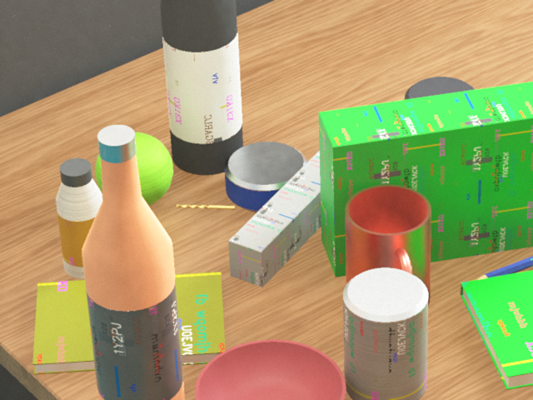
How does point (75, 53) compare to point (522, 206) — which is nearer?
point (522, 206)

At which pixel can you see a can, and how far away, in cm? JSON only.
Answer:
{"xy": [260, 172], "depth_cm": 200.9}

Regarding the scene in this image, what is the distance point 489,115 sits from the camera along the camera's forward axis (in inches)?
73.42

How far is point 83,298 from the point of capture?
6.203ft

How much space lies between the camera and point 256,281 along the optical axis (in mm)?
1914

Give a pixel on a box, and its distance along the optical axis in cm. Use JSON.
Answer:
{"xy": [278, 227], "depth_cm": 191.8}

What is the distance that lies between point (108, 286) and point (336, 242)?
12.73 inches

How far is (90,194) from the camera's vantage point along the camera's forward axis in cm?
188.8

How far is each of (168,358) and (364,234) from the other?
0.748 ft

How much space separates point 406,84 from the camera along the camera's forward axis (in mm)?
2196

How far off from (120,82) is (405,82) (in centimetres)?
31.8

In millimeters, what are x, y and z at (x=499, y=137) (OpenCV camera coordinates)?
(218, -59, 1865)

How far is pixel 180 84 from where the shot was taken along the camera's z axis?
2.011 meters

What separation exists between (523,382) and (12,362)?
0.473m

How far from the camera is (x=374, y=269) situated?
1753 millimetres

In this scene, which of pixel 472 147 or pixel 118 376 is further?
pixel 472 147

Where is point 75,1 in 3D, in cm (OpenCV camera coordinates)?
(-21.0, -21.9, 218.9)

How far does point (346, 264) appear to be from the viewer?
1.861 metres

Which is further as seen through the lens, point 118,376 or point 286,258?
point 286,258
